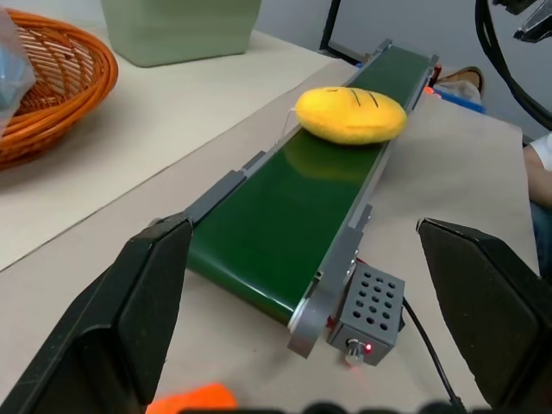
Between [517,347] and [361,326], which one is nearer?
[517,347]

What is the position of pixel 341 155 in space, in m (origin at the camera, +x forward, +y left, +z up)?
(0.307, -0.058, 0.048)

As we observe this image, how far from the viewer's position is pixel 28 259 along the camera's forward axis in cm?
24.0

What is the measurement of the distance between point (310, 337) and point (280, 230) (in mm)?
72

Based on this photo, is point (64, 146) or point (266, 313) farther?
point (64, 146)

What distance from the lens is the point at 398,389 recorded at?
0.220 metres

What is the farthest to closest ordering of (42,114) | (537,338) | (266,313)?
1. (42,114)
2. (266,313)
3. (537,338)

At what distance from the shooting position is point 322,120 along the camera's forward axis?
306 mm

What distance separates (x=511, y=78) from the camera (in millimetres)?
257

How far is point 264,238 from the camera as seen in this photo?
21.4 cm

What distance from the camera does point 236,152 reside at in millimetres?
394

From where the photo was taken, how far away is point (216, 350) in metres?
0.217

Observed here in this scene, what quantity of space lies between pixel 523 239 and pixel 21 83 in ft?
1.705

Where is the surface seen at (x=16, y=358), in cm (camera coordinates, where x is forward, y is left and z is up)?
(19.3, 14.9, -8.7)

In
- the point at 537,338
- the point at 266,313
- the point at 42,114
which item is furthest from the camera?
the point at 42,114

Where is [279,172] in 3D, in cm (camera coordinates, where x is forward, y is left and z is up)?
(27.1, -0.2, 2.8)

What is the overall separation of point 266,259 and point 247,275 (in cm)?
1.7

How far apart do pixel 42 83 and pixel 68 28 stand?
6.9 cm

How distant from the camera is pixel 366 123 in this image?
30.6 cm

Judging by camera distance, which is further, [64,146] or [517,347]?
[64,146]

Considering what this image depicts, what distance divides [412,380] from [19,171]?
0.362 meters

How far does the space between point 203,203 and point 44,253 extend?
0.129 metres

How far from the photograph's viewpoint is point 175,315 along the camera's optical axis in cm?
8.4
